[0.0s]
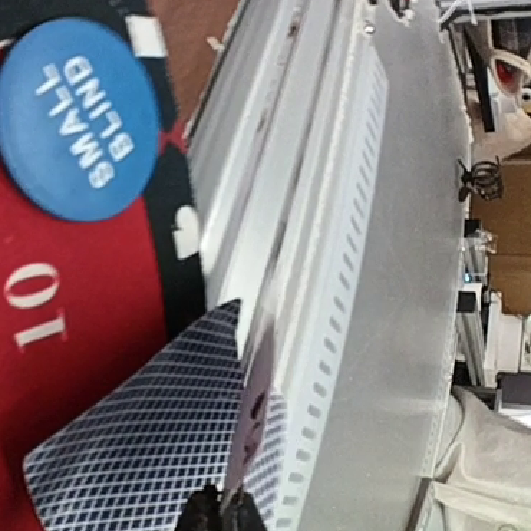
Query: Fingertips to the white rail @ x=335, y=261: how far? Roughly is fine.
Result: ~16 cm.
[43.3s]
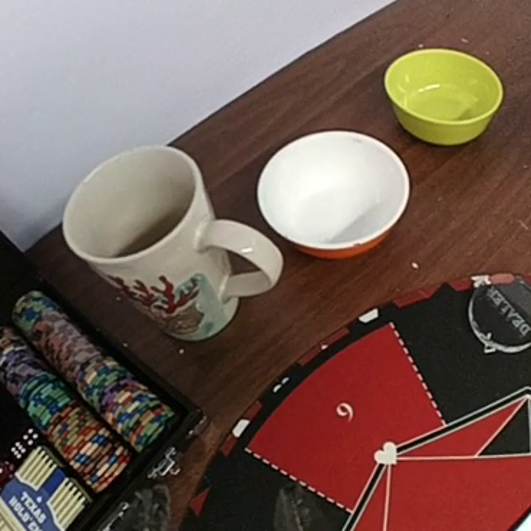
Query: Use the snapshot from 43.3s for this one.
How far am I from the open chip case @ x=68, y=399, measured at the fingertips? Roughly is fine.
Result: ~28 cm.
